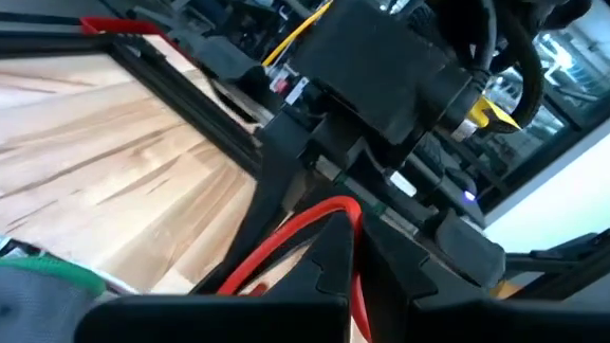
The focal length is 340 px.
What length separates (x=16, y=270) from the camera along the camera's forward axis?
15.1cm

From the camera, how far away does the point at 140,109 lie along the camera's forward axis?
1.501 feet

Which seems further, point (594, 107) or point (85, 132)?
point (594, 107)

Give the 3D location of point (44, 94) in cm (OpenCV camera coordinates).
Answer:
(-27.4, -8.1, 36.4)

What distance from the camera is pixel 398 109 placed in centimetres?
11.6

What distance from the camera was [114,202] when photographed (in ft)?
1.077

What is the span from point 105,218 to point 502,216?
3.534 metres

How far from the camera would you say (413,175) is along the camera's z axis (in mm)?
877

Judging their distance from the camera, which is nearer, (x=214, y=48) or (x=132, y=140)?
(x=214, y=48)

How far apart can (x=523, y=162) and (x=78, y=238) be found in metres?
3.795

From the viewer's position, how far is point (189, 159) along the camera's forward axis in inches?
17.83

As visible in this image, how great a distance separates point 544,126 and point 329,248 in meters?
3.906

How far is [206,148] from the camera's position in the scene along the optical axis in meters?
0.498

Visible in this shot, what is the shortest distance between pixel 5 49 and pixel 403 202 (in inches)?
17.03

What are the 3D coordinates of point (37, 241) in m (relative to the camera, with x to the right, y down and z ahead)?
(-0.199, 0.052, 0.258)

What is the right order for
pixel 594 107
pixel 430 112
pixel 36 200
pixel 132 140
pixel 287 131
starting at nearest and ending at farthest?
pixel 430 112
pixel 287 131
pixel 36 200
pixel 132 140
pixel 594 107

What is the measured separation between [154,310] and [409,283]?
0.043 meters

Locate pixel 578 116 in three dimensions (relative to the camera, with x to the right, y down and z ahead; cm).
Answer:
(247.8, -49.3, 298.4)

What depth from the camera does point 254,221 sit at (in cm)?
17.0

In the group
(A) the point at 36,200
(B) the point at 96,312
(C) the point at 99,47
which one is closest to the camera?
(B) the point at 96,312

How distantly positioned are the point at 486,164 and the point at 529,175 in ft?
1.320

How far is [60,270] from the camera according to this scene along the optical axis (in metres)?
0.157

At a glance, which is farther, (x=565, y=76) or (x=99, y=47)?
(x=565, y=76)
